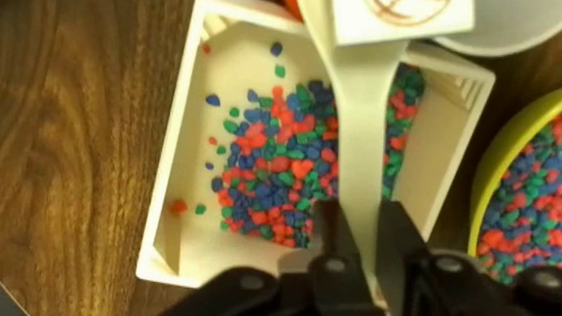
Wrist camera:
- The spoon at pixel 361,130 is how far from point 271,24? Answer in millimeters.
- 98 millimetres.
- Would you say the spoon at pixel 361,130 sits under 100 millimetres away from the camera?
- No.
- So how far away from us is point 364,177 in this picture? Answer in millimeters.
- 160 millimetres.
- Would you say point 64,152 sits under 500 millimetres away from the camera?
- Yes.
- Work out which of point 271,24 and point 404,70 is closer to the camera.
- Point 271,24.
